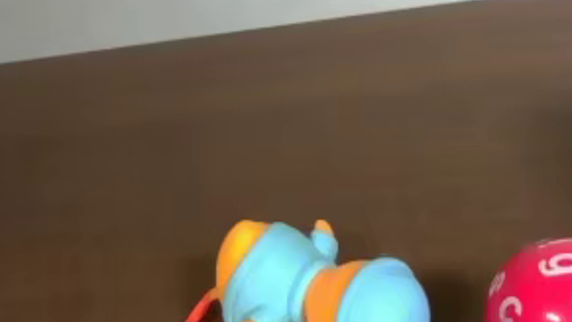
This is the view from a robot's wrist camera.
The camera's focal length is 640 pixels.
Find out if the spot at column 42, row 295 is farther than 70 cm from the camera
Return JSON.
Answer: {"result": false}
